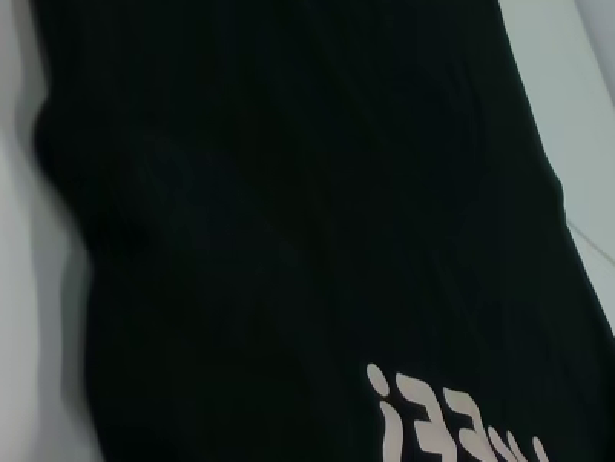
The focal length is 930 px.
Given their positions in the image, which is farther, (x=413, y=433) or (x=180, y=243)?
(x=413, y=433)

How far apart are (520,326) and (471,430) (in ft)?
0.412

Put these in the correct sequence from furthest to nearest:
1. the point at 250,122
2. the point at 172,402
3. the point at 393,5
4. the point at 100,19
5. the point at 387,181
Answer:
the point at 393,5
the point at 387,181
the point at 250,122
the point at 100,19
the point at 172,402

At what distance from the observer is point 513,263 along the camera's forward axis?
551 millimetres

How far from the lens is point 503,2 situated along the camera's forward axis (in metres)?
0.838

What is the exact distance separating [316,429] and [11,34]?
0.495 ft

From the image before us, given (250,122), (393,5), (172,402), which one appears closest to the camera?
(172,402)

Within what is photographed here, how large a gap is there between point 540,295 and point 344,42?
207mm

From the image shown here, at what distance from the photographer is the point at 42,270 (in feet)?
0.771

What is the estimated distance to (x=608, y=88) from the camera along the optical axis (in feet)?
3.734

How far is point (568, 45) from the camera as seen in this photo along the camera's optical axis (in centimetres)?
101.8

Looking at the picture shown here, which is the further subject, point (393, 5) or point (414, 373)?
point (393, 5)

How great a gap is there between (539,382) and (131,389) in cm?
32.2

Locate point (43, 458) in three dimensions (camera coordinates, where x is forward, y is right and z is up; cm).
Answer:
(21.2, -6.0, -5.2)

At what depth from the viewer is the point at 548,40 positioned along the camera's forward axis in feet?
3.074

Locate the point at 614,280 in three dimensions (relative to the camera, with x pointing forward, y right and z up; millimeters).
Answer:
(770, 249, -40)

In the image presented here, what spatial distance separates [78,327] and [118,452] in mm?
33

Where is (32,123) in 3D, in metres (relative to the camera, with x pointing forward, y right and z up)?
(0.255, -0.075, 0.029)

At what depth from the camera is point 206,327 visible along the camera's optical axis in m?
0.262

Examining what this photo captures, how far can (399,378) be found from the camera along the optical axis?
373 mm

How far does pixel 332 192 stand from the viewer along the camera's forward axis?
387mm

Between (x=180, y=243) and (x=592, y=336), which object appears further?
(x=592, y=336)

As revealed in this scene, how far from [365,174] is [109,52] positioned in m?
0.167
